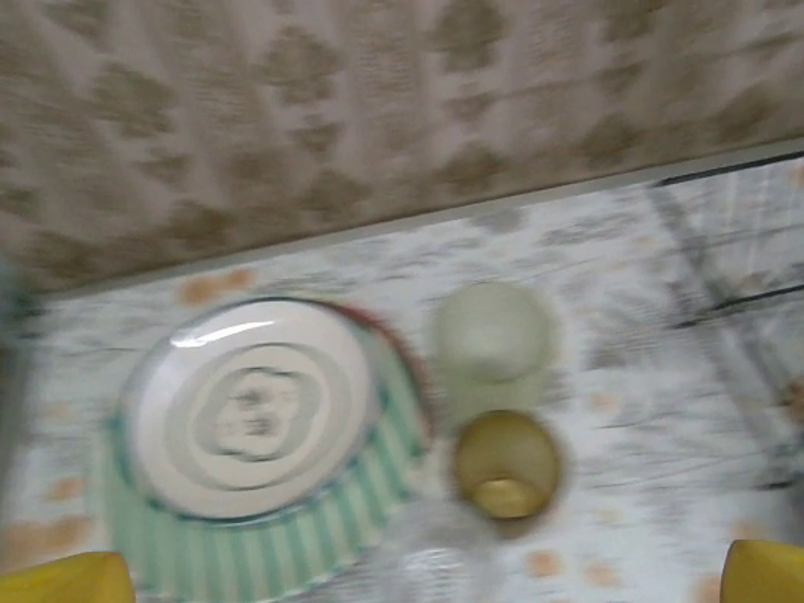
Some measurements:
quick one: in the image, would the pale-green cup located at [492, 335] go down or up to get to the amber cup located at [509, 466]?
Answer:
down
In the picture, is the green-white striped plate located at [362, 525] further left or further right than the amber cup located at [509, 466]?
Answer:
left
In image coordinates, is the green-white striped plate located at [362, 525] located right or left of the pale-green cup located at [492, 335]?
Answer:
left
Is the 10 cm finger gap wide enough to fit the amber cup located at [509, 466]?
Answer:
yes
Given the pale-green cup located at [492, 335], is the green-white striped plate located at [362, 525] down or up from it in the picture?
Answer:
down
